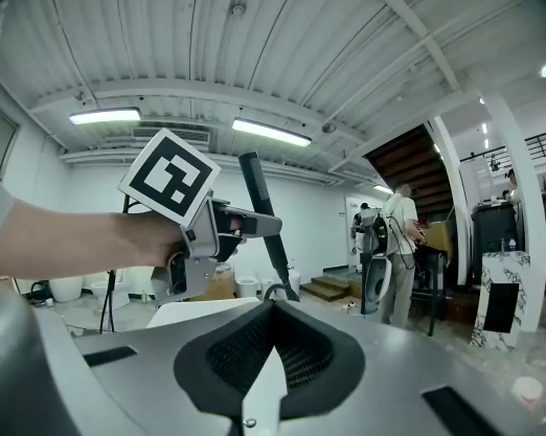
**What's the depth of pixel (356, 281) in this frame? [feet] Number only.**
10.2

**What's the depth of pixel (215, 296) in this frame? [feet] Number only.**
7.6

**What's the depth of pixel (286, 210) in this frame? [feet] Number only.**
13.5

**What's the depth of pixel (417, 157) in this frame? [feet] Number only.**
8.7

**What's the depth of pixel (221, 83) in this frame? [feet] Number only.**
6.1

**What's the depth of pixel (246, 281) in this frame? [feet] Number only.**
9.8

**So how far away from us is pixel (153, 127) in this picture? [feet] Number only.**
7.7

